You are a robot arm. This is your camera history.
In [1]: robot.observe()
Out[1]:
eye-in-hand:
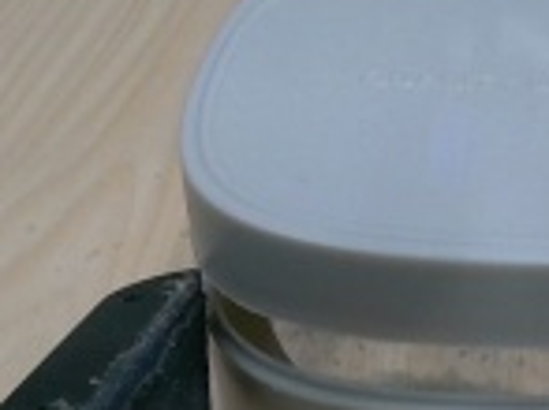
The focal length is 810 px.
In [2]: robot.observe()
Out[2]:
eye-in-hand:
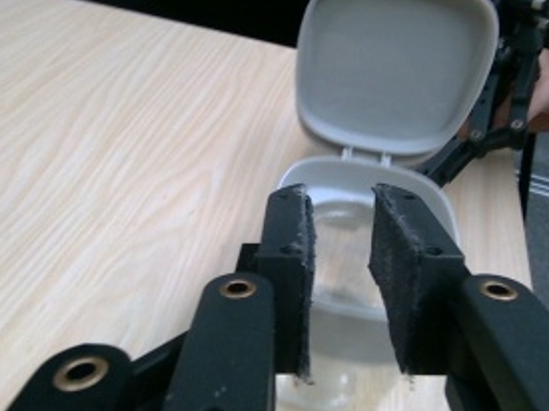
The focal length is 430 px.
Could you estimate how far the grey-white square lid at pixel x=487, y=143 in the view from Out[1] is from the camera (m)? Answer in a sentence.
I'd estimate 0.084m.
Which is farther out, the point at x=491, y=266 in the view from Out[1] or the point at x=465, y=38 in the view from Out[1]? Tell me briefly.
Farther: the point at x=465, y=38 in the view from Out[1]
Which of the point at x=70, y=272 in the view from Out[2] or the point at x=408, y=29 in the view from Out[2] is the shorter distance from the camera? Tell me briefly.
the point at x=408, y=29 in the view from Out[2]
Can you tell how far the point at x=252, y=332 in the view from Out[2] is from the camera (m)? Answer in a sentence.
The camera is 0.062m from the point at x=252, y=332 in the view from Out[2].
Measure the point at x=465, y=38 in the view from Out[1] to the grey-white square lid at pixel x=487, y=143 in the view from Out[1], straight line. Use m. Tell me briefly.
Looks like 0.020m.
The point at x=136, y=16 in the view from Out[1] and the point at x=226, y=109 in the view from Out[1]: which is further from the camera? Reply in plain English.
The point at x=136, y=16 in the view from Out[1], by depth.
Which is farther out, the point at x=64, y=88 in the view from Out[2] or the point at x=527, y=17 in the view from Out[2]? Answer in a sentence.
The point at x=64, y=88 in the view from Out[2], it's more distant.
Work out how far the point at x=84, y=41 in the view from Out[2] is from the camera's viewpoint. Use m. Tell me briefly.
0.448m or so.
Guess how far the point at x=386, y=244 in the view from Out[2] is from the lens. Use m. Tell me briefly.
About 0.095m from the camera.
